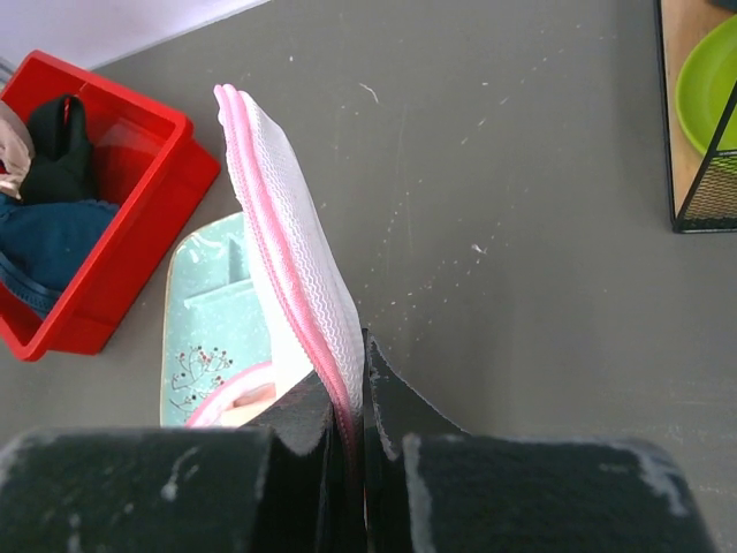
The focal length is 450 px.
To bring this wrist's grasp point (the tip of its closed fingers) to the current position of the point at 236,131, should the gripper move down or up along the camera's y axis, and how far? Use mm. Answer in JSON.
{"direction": "up", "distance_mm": 53}

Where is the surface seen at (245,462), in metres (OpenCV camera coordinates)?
(-0.009, 0.013, 0.032)

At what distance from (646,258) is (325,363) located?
29.9 cm

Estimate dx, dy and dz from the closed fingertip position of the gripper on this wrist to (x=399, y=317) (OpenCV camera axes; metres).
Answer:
(0.029, 0.010, 0.222)

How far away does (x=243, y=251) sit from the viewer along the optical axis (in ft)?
1.488

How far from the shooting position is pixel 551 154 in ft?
1.191

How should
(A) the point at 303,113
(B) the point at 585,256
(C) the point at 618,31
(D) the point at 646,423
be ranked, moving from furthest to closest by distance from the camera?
(A) the point at 303,113 > (C) the point at 618,31 > (B) the point at 585,256 > (D) the point at 646,423

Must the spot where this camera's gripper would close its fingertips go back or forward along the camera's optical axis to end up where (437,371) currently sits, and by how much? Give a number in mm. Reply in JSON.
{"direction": "forward", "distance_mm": 195}

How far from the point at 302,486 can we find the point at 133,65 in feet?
2.700

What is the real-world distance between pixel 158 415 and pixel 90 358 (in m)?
0.136

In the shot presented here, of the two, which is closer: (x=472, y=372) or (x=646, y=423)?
(x=646, y=423)

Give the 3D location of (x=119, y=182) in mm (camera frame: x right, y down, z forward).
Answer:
(-331, -130, 594)

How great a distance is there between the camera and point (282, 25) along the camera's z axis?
56.8 centimetres

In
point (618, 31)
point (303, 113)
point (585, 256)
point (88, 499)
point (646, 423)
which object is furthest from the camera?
point (303, 113)

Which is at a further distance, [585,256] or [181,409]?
[181,409]

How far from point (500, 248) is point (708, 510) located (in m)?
0.207

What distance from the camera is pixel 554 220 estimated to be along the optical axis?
1.131ft

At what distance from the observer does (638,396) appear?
285mm

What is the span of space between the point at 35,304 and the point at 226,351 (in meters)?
0.224

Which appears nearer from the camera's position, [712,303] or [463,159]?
[712,303]

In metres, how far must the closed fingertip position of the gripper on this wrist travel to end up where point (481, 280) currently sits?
0.224

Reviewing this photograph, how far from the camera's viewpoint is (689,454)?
0.869ft

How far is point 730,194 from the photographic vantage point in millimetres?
265

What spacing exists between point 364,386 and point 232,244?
0.388 metres

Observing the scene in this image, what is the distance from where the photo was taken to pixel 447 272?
366 mm

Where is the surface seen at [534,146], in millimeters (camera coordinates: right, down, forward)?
(138, -110, 372)

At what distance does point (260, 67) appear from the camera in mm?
558
